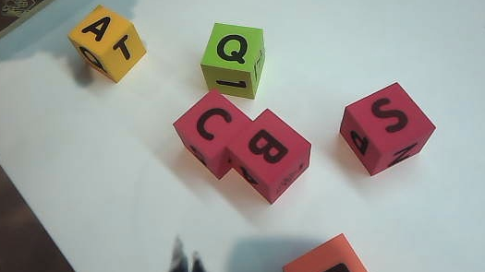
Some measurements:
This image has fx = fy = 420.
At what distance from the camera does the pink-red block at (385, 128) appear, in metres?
From the lens, the pink-red block at (385, 128) is about 0.342 m away.
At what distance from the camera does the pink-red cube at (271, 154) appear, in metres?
From the lens, the pink-red cube at (271, 154) is about 0.345 m away.
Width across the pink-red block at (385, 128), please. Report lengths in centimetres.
A grasp on the pink-red block at (385, 128) requires a jaw opening of about 6.8 cm.
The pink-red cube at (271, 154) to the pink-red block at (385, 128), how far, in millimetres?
The pink-red cube at (271, 154) and the pink-red block at (385, 128) sit about 95 mm from each other.
